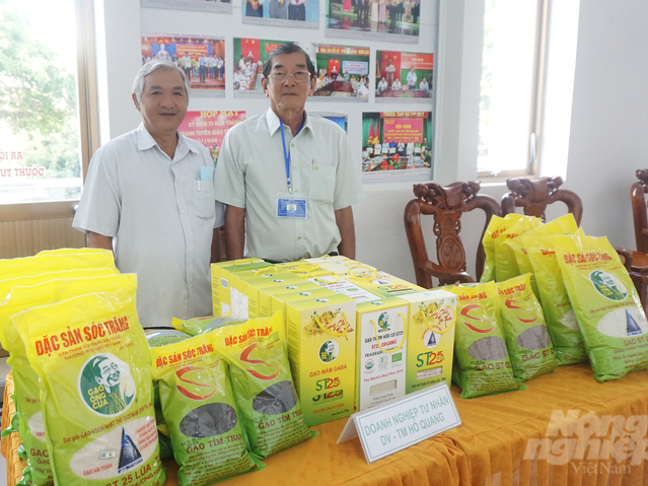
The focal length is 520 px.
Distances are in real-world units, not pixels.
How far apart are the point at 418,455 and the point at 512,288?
0.59 m

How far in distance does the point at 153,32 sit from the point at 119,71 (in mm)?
269

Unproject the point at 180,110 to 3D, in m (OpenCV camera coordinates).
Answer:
(-0.51, -0.47, 1.85)

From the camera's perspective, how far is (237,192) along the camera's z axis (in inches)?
80.0

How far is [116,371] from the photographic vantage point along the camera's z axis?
0.91 m

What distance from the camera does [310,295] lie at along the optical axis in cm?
118

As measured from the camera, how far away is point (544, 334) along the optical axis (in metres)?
1.45

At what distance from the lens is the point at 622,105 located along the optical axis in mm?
4112

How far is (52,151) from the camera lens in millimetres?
2911

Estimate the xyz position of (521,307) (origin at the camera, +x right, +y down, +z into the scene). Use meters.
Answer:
(0.55, 0.18, 1.45)

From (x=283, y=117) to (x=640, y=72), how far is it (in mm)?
3503

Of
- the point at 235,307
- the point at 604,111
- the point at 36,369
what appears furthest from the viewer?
the point at 604,111

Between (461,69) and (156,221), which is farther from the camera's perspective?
(461,69)

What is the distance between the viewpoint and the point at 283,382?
108cm

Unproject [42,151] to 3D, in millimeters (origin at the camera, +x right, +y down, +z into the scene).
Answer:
(-1549, -502, 2890)

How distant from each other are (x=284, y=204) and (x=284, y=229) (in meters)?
0.10

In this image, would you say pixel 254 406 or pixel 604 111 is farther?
pixel 604 111

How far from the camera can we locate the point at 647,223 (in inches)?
156

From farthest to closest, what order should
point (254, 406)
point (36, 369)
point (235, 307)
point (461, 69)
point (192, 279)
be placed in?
point (461, 69), point (192, 279), point (235, 307), point (254, 406), point (36, 369)

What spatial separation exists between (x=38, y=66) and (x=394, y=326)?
8.59ft

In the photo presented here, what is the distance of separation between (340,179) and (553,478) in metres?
1.35

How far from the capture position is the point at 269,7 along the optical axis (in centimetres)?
286

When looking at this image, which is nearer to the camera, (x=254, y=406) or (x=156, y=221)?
(x=254, y=406)
